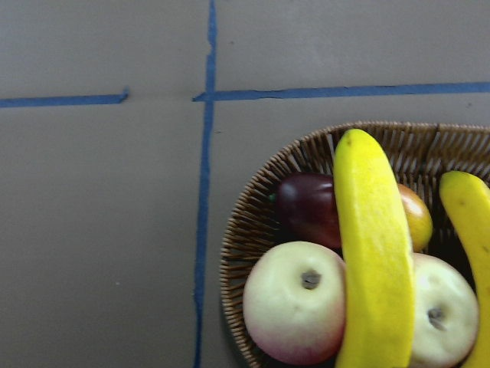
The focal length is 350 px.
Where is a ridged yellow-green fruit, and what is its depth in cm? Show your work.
Pixel: (377, 244)
Edges: (342, 248), (411, 248)
Apparent size = 411 - 342 = 69 px
Actual size: about 4.0 cm
Depth = focal length * actual size / apparent size = 350 * 4.0 / 69 = 20.3 cm
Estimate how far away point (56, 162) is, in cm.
35.4
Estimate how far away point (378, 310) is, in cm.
19.7
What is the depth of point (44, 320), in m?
0.328
